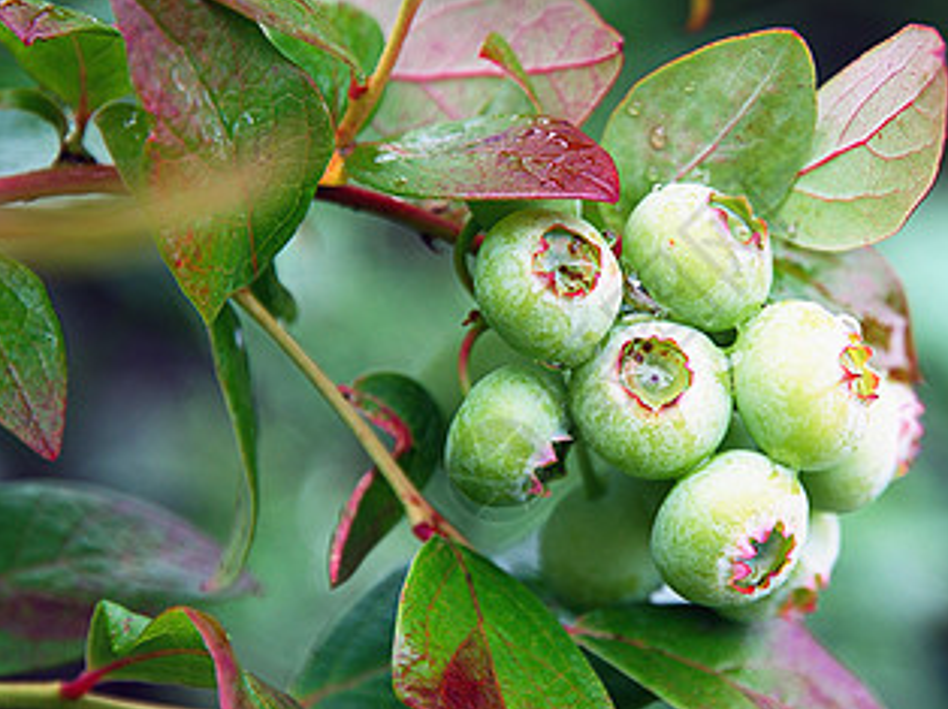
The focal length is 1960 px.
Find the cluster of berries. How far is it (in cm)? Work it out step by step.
Pixel: (677, 408)
Edge pixels: (478, 257), (834, 529)
Span in pixels = √((834 − 478)² + (529 − 257)²) = 448 px
Real span ≈ 3.0 cm
Distance from the camera = focal length × real span / span in pixels = 1960 × 3.0 / 448 = 13.1 cm
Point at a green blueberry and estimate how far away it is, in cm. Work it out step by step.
Pixel: (801, 381)
Edge pixels: (789, 300), (816, 469)
Span in pixels = √((816 − 789)² + (469 − 300)²) = 171 px
Real span ≈ 1.1 cm
Distance from the camera = focal length × real span / span in pixels = 1960 × 1.1 / 171 = 12.6 cm
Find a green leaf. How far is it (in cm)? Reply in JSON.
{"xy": [218, 137], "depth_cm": 12.2}
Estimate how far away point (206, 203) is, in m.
0.123
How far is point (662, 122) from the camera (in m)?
0.139
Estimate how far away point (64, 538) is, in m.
0.164
